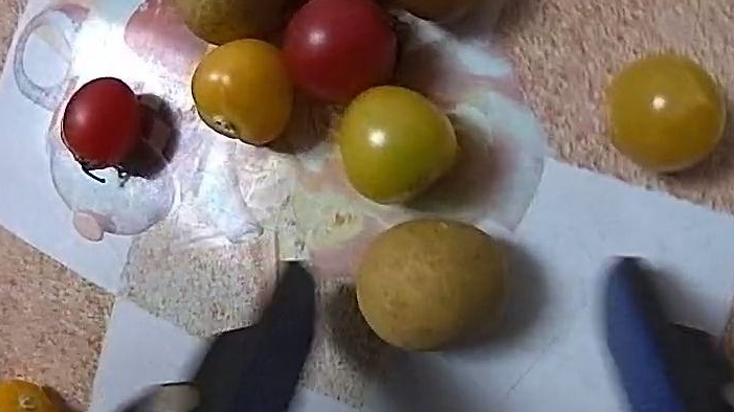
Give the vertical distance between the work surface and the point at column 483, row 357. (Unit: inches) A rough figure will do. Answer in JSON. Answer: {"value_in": 0}
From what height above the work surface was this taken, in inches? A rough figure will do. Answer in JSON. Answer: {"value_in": 5}
